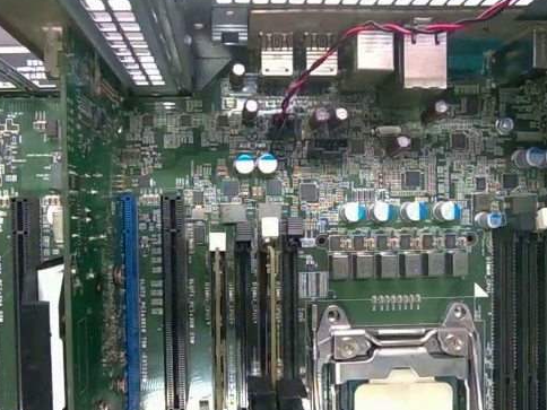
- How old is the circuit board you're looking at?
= Can't tell from the photo.
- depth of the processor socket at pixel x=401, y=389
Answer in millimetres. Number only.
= 189
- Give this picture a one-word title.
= Motherboard
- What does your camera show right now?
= It shows a green computer motherboard inside a metal case, with a blue slot and black slots, memory modules, capacitors, a metal-framed processor socket and a twisted red and black wire near the top.
